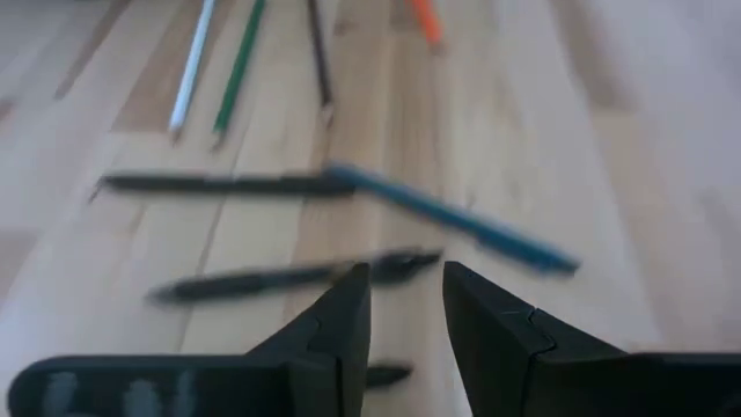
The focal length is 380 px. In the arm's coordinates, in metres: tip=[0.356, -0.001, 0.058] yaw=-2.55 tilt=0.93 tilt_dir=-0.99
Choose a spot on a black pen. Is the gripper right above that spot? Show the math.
Black pen: at (279, 278)
Spot straight below the gripper: (392, 337)
Gap right in the picture ≈ -0.055 m
Gap up in the picture ≈ 0.027 m
Picture right, in the arm's axes = (cos(yaw), sin(yaw)) = (cos(-2.55), sin(-2.55)) = (-0.830, -0.558)
Picture up, in the arm's axes = (-sin(yaw), cos(yaw)) = (0.558, -0.830)
Move = gap right × picture right + gap up × picture up = -0.055 × (-0.830, -0.558) + 0.027 × (0.558, -0.830) = (0.061, 0.008) m
Target = tip + move = (0.356, -0.001) + (0.061, 0.008) = (0.417, 0.007) m
Length of the move = √(0.061² + 0.008²) = 0.062 m
Lined up (within 0.02 m)? 0.062 ≥ 0.02, so no
